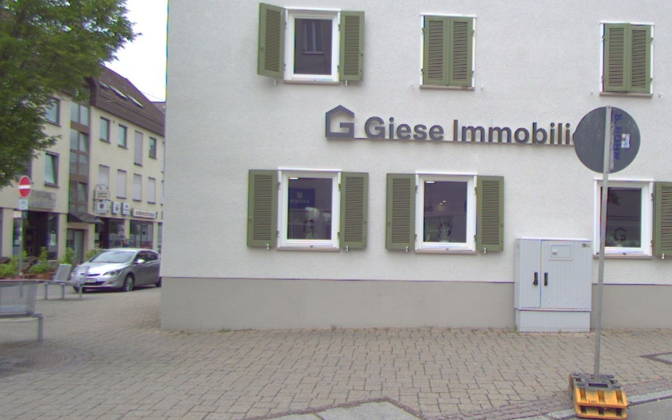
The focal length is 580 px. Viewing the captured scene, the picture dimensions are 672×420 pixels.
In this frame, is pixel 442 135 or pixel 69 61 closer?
pixel 69 61

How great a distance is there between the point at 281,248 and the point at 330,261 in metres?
0.79

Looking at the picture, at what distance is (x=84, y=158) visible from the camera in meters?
37.1

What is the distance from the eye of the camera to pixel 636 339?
771cm

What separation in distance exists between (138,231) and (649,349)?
132 feet

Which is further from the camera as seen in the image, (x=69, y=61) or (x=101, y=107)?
(x=101, y=107)

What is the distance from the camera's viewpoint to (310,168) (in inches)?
374

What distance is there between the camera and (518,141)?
922cm

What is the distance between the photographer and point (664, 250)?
890 cm

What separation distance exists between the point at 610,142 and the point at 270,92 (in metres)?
5.79

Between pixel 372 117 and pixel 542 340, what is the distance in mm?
4232

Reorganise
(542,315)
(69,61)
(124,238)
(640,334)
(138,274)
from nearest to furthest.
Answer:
(69,61) → (640,334) → (542,315) → (138,274) → (124,238)

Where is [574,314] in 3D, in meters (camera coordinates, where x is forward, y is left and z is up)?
(8.66, -3.72, -1.56)

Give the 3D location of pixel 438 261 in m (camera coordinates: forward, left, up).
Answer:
(9.26, -1.67, -0.79)

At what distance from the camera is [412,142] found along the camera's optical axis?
9.39m

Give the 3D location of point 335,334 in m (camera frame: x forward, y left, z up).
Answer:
(8.63, -0.01, -1.77)

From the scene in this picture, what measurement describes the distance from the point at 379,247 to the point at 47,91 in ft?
16.6

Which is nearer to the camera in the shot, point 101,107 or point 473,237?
point 473,237

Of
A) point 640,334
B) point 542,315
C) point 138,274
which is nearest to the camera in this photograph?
point 640,334

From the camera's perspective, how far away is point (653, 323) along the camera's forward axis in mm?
8909

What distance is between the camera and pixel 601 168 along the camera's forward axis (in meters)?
5.10

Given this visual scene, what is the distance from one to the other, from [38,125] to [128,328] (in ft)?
11.0

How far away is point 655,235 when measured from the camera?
891cm
